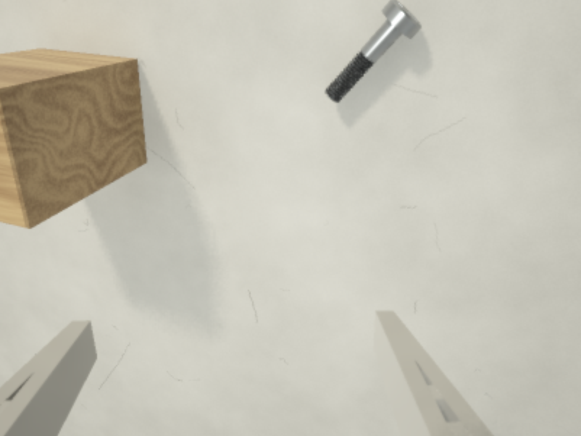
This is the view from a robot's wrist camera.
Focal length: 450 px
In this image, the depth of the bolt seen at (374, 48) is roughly 16.6 centimetres.
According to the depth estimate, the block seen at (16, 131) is 15.4 centimetres from the camera.
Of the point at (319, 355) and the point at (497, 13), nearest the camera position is the point at (497, 13).
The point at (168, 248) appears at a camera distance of 25.5 centimetres.
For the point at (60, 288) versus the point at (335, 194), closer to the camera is the point at (335, 194).
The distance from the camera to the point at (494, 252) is 19.8 centimetres.
